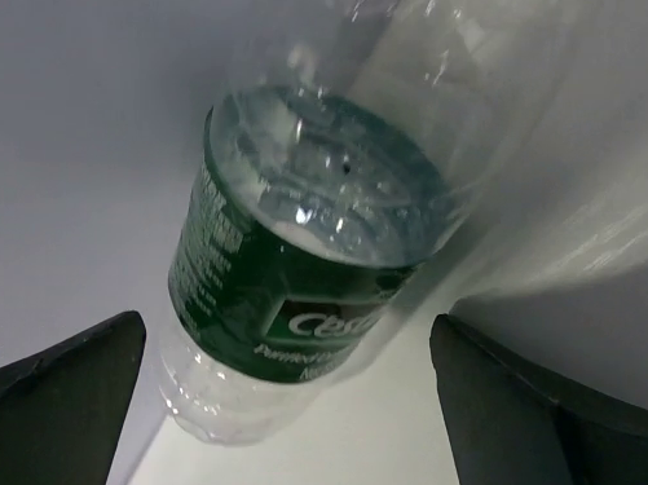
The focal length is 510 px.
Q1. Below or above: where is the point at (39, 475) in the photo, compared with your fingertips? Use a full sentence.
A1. In the photo, the point at (39, 475) is below the fingertips.

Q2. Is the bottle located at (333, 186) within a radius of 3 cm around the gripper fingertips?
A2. nope

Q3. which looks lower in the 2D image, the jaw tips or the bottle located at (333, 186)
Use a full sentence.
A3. The jaw tips are lower in the 2D image.

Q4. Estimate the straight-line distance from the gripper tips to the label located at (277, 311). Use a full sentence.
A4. The distance from the fingertips to the label located at (277, 311) is 1.3 in.

